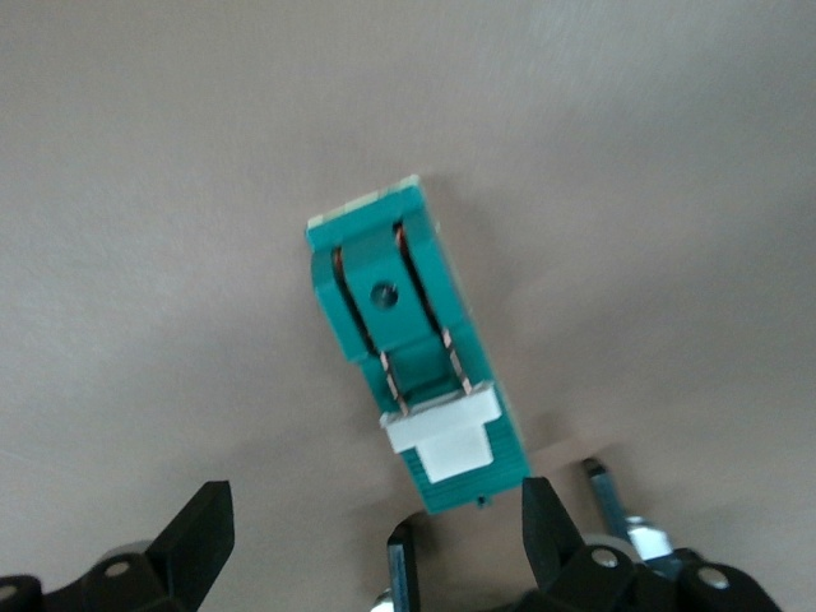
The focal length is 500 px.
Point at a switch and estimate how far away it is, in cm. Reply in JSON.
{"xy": [408, 344], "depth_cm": 15.8}
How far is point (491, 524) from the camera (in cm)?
22.0
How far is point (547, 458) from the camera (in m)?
0.212
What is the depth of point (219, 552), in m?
0.138
